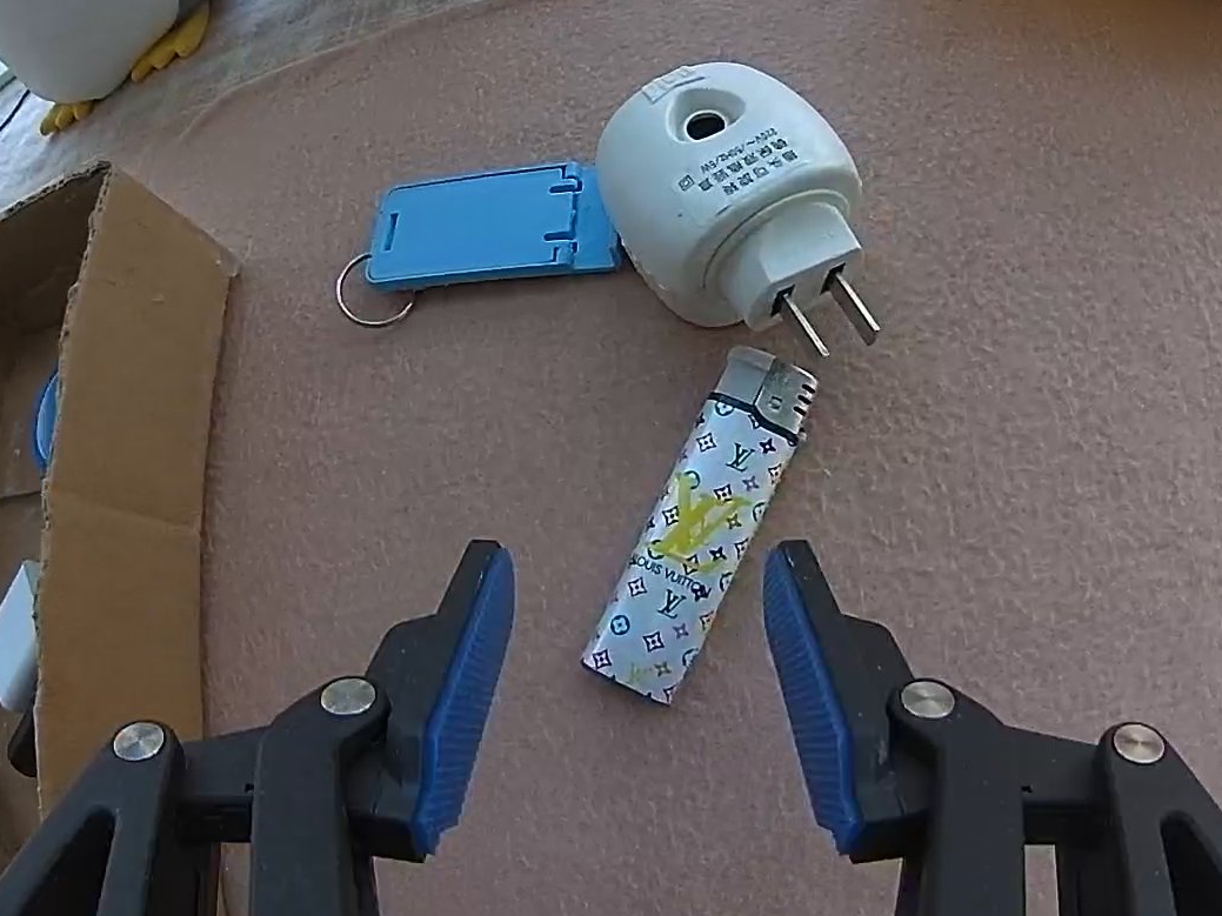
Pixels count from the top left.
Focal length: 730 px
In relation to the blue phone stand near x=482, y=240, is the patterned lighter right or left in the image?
Right
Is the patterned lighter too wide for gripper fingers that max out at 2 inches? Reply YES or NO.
NO
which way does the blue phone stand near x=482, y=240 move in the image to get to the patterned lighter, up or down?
Down
